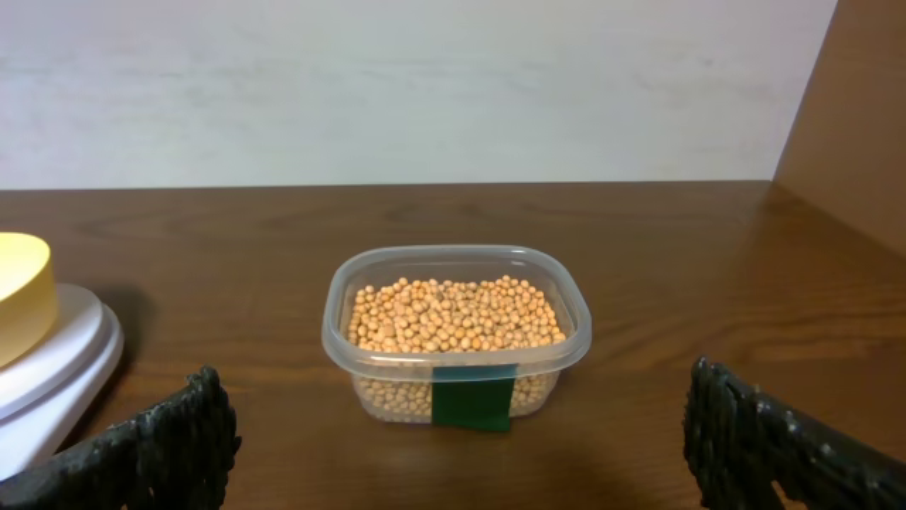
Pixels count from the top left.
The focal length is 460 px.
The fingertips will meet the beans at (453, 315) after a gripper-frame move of 0.002 meters right, 0.087 meters down and 0.180 meters forward.
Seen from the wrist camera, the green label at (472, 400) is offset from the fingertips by 0.013 meters right.
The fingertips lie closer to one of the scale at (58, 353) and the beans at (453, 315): the beans.
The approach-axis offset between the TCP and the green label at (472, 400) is 0.138 meters.
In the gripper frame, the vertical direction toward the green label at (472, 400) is down.
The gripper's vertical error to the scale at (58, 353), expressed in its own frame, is 0.105 meters down.
